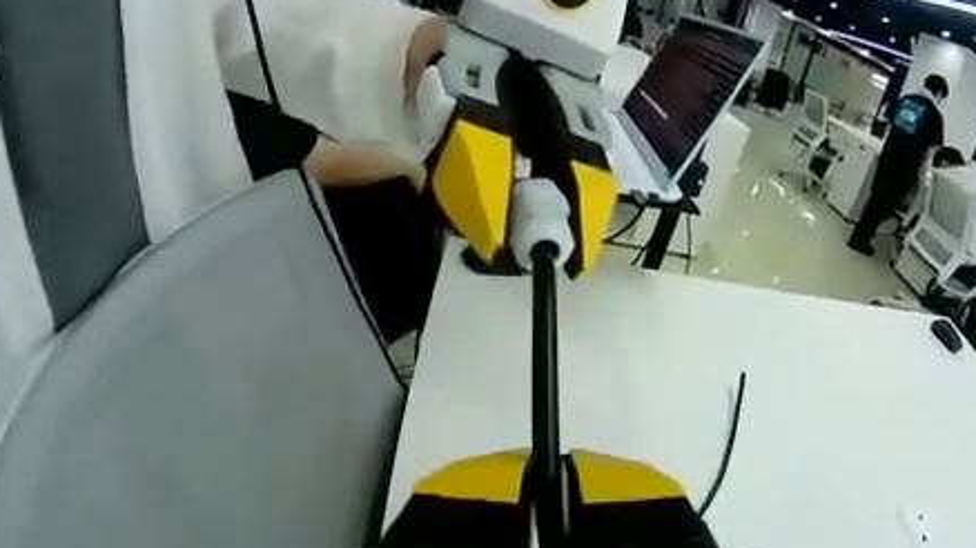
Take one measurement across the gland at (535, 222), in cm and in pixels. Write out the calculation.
Real size: about 1.8 cm
Edges: (510, 226), (568, 218)
Size in the image = sqrt((568 - 510)^2 + (226 - 218)^2) = 59 px
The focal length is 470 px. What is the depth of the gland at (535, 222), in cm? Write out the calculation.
Depth = focal length * real size / size in the image = 470 * 1.8 / 59 = 14.3 cm
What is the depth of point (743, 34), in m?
0.561
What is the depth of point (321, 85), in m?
0.282
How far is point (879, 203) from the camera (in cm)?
291.2
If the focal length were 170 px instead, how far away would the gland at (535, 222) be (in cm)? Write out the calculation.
Depth = focal length * real size / size in the image = 170 * 1.8 / 59 = 5.2 cm
